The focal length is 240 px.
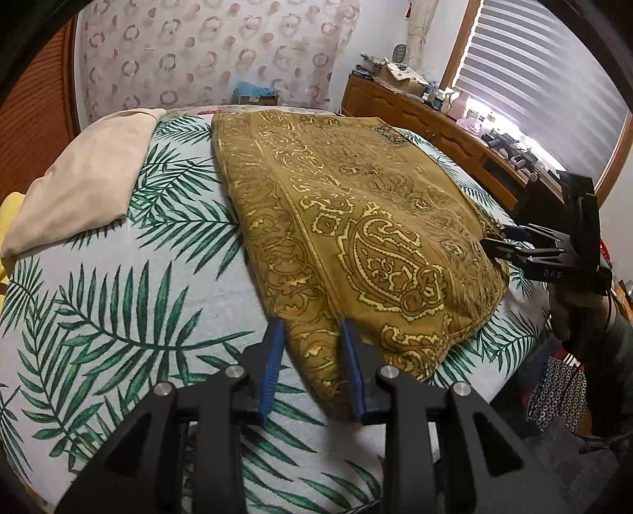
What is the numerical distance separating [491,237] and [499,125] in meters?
1.614

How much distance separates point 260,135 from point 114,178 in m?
0.173

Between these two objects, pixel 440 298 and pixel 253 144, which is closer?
pixel 440 298

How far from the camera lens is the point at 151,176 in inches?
7.52

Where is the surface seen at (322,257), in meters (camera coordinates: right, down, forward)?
(0.005, -0.002, 0.141)

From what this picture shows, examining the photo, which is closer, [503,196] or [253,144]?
[253,144]

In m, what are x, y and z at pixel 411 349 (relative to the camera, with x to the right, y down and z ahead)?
(0.052, 0.047, 0.117)

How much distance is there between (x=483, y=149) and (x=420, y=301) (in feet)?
4.526

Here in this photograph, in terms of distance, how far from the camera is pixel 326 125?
0.330 m

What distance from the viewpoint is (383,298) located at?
0.424ft

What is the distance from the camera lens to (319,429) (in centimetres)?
9.8

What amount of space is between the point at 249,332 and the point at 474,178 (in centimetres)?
144.7

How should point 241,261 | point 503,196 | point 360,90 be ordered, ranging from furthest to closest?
point 360,90
point 503,196
point 241,261

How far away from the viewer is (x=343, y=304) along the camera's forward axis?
5.04 inches

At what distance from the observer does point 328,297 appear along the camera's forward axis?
0.131 m

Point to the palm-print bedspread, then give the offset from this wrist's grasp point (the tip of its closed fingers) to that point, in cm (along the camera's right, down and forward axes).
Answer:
(119, 301), offset (-11.8, -1.1, -2.0)

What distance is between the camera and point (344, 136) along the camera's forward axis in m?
0.312

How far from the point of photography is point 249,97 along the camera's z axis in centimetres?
149.3
